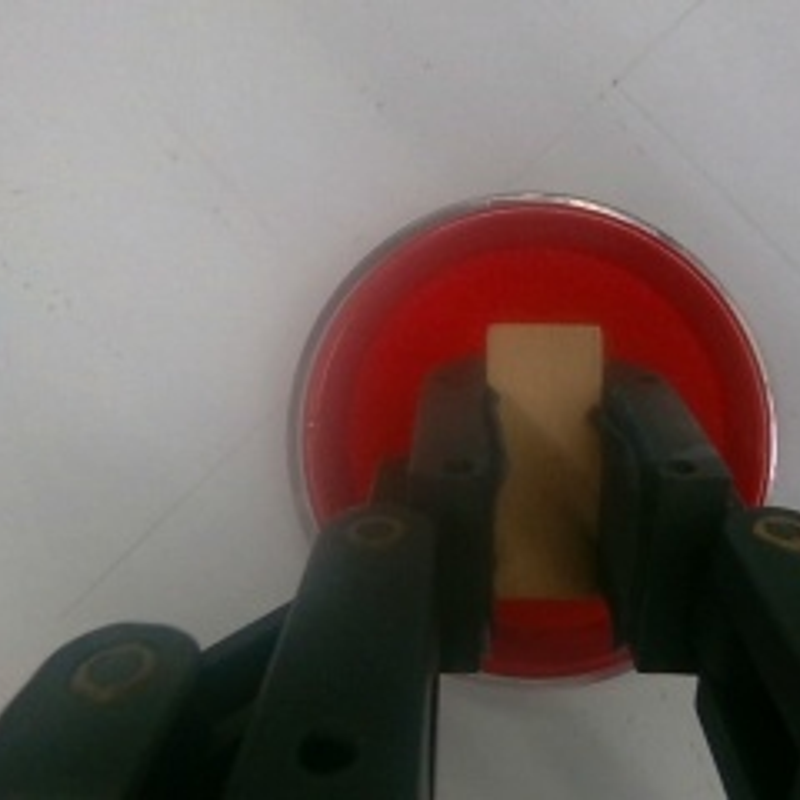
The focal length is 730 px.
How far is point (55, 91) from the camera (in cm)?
12.7
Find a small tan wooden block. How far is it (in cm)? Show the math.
Location: (541, 358)
Opposite edges: (545, 325), (545, 598)
Size in pixels = 598 - 325 = 273 px
Actual size ≈ 3.5 cm
Distance = focal length · actual size / size in pixels = 730 · 3.5 / 273 = 9.4 cm
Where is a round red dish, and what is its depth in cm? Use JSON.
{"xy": [531, 258], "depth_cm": 12.1}
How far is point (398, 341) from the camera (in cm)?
11.8
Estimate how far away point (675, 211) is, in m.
0.137
